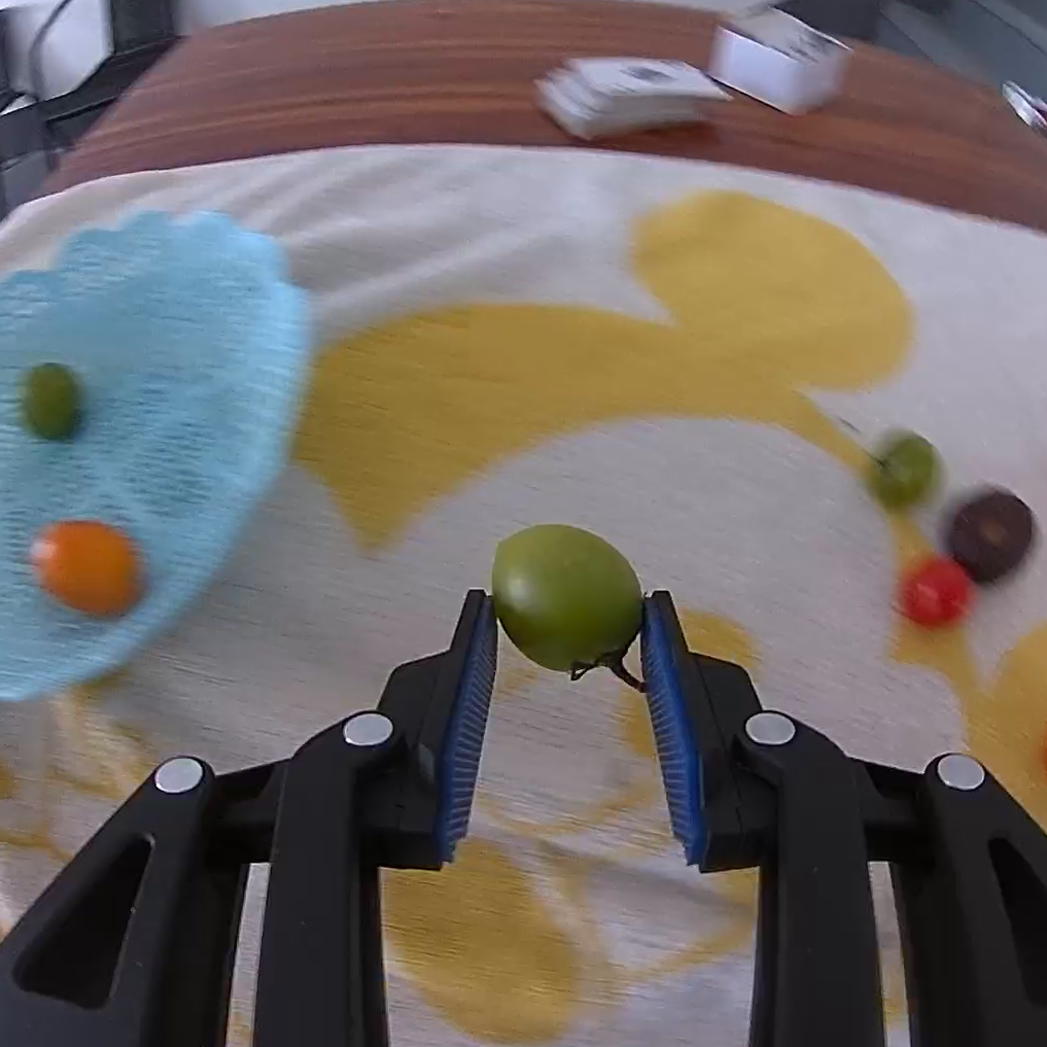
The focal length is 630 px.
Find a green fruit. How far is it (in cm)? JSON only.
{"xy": [567, 594], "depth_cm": 11.3}
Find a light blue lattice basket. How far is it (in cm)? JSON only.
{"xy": [178, 324], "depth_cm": 24.2}
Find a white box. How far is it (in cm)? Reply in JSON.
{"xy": [767, 55], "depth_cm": 39.5}
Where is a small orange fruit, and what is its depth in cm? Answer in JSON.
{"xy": [86, 566], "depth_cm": 16.6}
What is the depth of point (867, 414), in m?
0.255
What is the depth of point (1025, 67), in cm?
104.5
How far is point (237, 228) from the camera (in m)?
0.222
